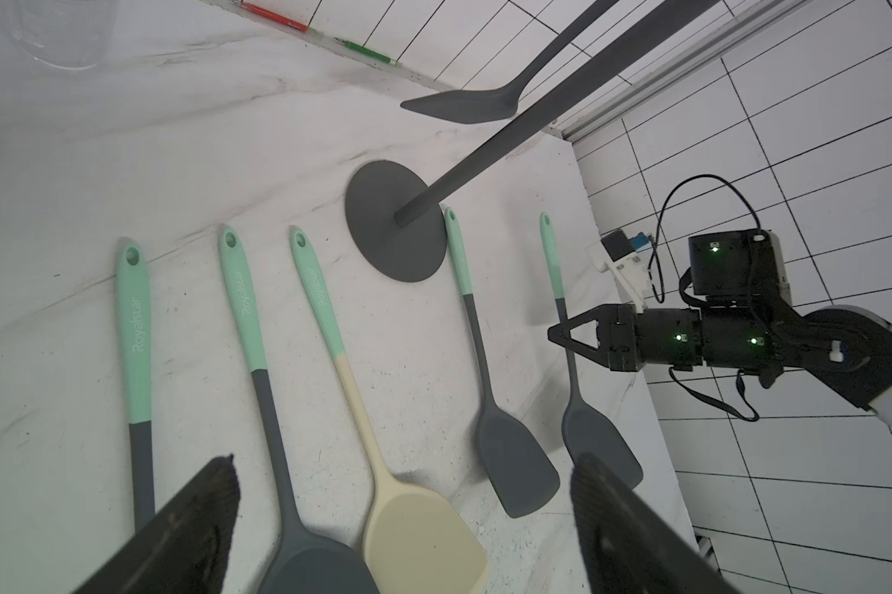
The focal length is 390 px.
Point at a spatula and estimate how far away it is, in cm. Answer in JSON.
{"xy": [423, 552], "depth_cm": 30.8}
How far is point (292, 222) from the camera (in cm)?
36.1
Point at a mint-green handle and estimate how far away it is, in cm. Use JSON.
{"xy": [231, 251], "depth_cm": 31.2}
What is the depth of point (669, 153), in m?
0.674
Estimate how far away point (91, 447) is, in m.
0.232
